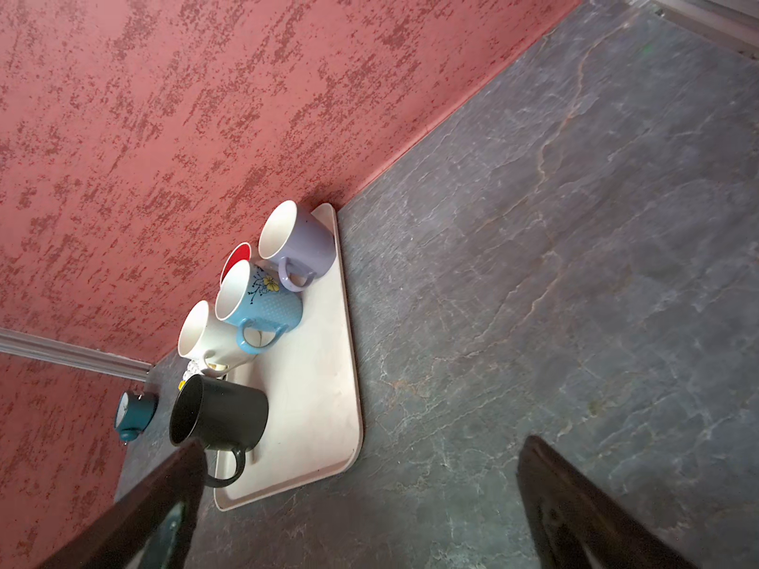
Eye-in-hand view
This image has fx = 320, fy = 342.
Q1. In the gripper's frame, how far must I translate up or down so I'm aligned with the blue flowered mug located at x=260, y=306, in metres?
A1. down: 0.136 m

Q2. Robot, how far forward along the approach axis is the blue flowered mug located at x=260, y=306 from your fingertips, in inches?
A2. about 11.8 in

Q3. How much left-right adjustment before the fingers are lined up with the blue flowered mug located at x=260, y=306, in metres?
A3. left: 0.123 m

